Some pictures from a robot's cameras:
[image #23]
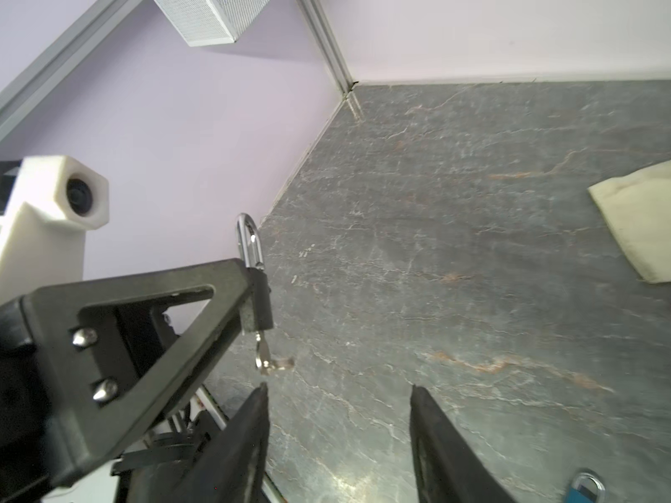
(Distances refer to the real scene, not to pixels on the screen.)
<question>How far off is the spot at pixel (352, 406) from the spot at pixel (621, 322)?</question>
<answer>31.6 cm.</answer>
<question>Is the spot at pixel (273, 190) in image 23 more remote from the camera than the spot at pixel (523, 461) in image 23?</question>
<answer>Yes.</answer>
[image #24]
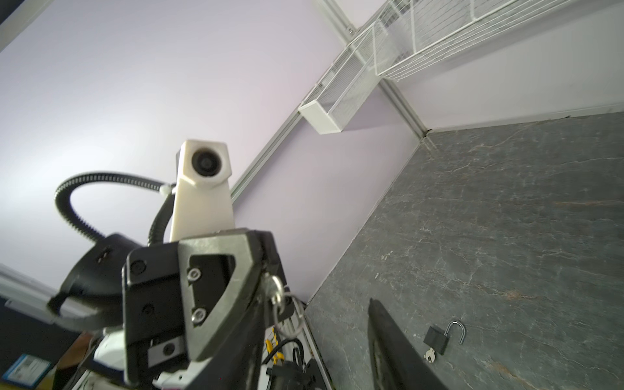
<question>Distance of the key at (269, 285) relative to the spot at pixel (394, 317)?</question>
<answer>46.3 cm.</answer>
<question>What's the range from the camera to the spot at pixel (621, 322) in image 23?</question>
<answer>29.3 cm.</answer>
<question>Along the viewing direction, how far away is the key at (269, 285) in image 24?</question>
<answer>9.9 cm.</answer>
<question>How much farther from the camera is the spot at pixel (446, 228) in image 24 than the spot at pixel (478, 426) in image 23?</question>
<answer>18.5 cm.</answer>
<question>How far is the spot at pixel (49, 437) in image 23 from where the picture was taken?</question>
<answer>10.2 cm.</answer>
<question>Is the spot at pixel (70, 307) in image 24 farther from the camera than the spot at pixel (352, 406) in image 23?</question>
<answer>No.</answer>
